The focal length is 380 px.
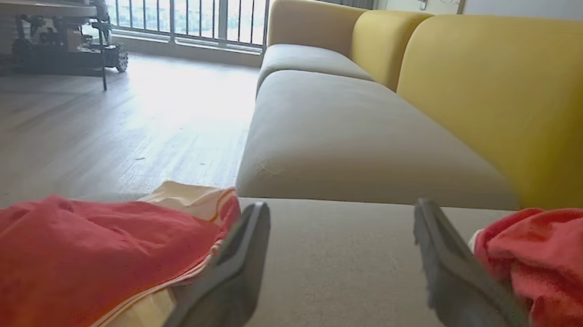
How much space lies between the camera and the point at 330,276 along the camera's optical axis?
0.347m

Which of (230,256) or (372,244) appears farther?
(372,244)

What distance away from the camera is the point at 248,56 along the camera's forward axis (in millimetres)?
3418

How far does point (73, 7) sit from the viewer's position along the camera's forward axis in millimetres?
2003

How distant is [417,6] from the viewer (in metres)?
2.162

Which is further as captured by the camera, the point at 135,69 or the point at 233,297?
the point at 135,69

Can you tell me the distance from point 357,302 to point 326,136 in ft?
1.697

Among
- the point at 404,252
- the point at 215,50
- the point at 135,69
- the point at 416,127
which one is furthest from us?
the point at 215,50

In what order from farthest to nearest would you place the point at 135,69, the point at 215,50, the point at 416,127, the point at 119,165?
the point at 215,50 > the point at 135,69 > the point at 119,165 > the point at 416,127

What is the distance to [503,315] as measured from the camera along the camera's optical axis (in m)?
0.064

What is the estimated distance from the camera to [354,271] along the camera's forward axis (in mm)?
356

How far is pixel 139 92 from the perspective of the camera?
7.494 feet

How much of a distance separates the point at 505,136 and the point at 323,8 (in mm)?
2021

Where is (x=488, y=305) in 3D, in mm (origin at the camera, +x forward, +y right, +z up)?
(67, 37, -27)

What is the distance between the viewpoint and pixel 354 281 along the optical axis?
0.342 m

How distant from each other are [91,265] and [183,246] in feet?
0.248

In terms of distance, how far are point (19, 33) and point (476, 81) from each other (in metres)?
2.727

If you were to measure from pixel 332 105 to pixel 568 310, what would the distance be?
0.873 meters

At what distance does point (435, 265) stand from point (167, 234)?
301 millimetres

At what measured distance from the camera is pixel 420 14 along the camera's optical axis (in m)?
1.586

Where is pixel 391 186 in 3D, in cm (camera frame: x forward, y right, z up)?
(68.8, 18.6, -4.4)

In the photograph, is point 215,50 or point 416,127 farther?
point 215,50

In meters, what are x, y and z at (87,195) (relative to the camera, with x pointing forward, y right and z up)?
(1.201, -0.610, -0.094)
